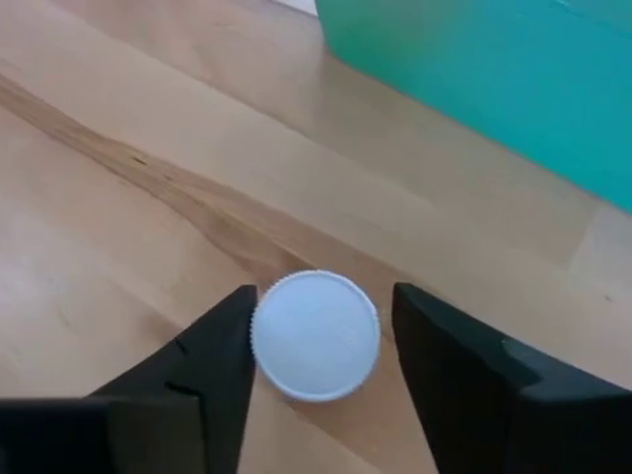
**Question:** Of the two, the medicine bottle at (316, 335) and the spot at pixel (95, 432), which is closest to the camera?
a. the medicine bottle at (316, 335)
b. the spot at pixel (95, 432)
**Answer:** b

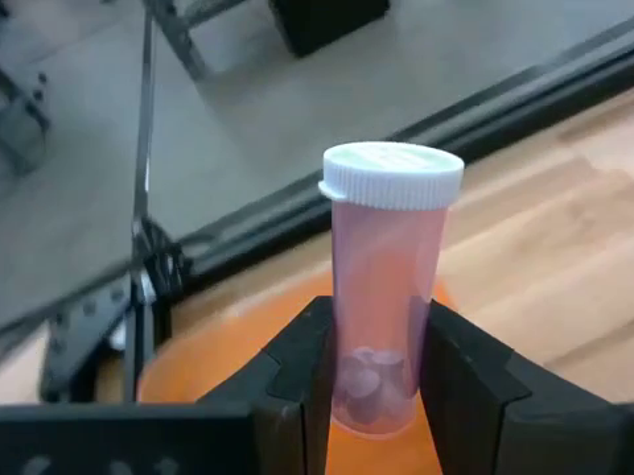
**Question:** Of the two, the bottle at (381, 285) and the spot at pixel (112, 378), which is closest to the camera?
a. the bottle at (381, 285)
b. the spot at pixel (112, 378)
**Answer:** a

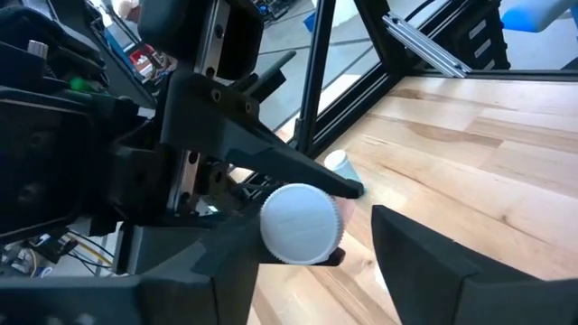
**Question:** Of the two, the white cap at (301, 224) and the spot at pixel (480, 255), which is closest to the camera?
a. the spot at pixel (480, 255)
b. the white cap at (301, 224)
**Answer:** a

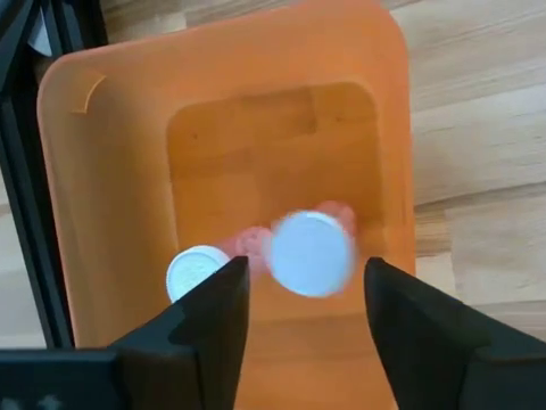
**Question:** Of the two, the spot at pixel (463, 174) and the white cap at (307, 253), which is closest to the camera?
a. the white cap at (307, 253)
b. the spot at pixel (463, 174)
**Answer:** a

